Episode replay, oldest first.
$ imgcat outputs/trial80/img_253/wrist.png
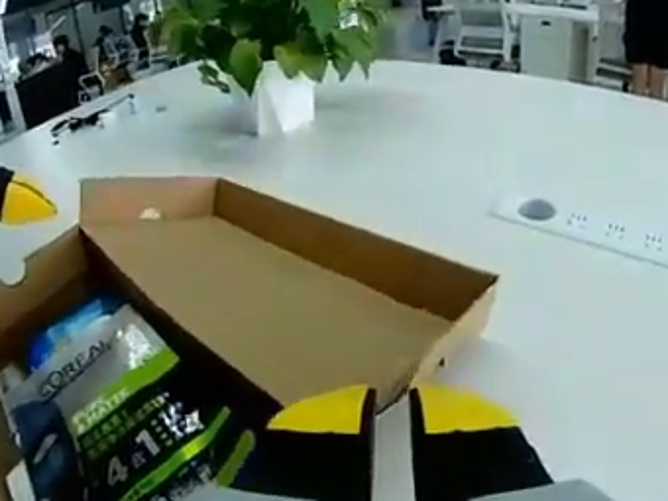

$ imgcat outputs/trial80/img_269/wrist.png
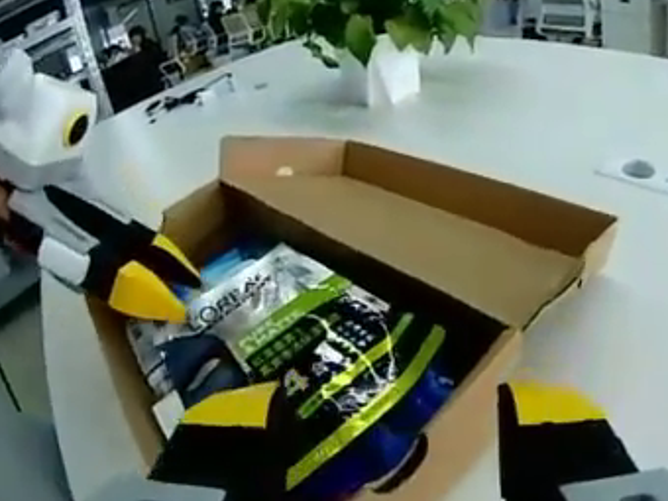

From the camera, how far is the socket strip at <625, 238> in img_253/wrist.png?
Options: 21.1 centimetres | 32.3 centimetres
32.3 centimetres
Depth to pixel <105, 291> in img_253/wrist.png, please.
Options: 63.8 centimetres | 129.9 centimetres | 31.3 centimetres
31.3 centimetres
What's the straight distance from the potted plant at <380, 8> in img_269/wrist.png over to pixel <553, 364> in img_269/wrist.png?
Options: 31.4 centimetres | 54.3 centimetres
54.3 centimetres
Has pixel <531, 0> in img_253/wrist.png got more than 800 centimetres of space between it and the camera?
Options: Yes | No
No
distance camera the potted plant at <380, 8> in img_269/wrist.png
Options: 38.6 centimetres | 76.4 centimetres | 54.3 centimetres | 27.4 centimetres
54.3 centimetres
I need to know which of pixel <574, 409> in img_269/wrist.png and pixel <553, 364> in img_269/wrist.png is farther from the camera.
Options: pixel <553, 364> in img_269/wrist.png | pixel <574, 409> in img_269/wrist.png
pixel <553, 364> in img_269/wrist.png
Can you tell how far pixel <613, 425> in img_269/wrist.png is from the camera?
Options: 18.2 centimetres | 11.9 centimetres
18.2 centimetres
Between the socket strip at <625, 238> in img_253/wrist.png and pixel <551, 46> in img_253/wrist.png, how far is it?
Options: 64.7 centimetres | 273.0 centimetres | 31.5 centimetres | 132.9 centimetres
273.0 centimetres
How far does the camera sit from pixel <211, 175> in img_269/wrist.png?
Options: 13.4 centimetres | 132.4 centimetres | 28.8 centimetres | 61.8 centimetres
61.8 centimetres
